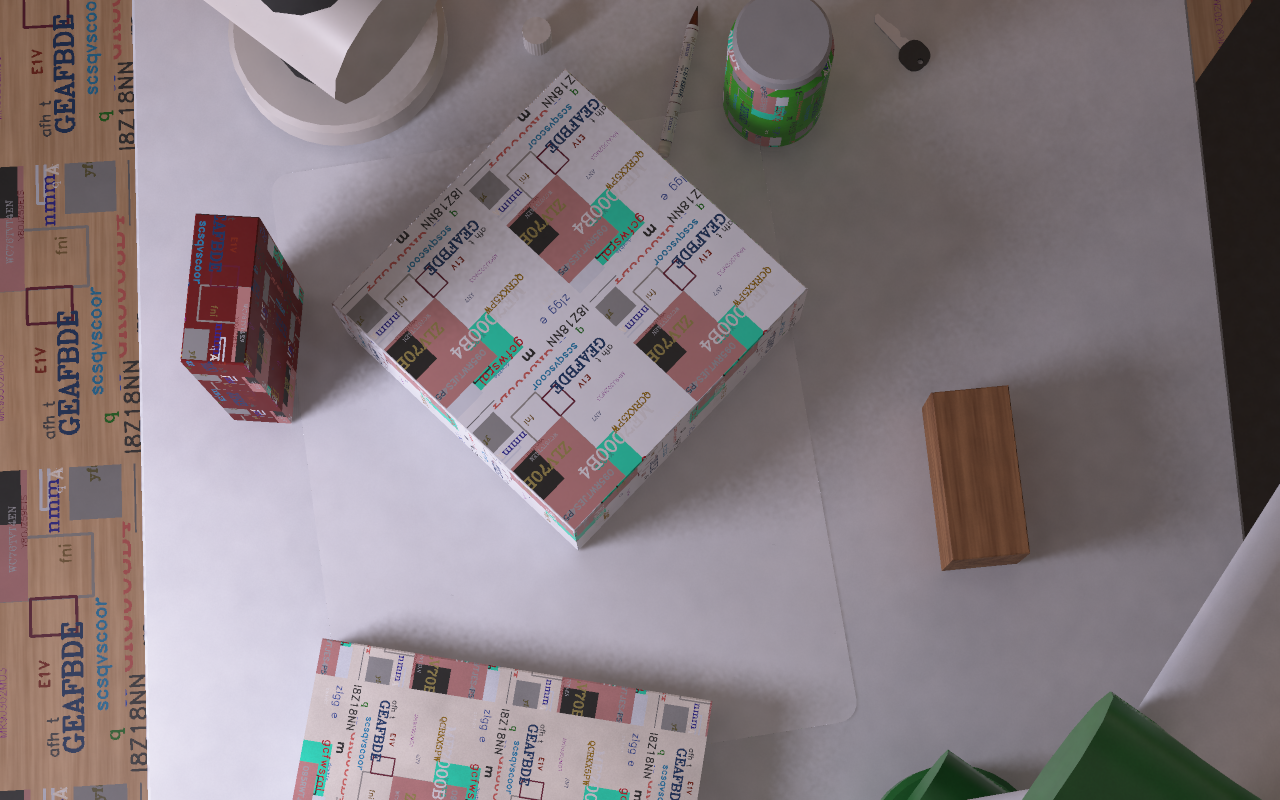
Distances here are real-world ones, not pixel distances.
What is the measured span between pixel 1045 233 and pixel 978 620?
0.26m

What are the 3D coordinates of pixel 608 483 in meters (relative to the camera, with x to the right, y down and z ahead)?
(-0.019, 0.050, 1.439)

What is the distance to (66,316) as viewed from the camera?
7.590 ft

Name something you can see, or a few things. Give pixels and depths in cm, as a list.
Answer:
- box [571,308]: 146.0 cm
- cap [537,36]: 155.9 cm

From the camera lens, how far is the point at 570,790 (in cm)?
145.3

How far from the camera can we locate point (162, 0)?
1588 mm

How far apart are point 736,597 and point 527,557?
13.4 cm

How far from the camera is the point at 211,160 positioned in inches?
61.69

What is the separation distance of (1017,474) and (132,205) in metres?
1.15

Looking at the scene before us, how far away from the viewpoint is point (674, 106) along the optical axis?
1564 millimetres

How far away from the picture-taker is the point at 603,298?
1.46 m

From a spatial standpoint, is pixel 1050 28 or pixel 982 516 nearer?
pixel 982 516

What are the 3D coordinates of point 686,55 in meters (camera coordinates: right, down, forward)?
(0.030, -0.225, 1.571)

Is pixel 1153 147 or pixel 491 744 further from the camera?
pixel 1153 147

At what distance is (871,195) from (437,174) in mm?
283

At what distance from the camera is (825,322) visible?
1.54 metres

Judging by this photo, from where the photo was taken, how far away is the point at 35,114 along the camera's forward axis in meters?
2.35

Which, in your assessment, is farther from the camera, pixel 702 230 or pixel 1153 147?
pixel 1153 147
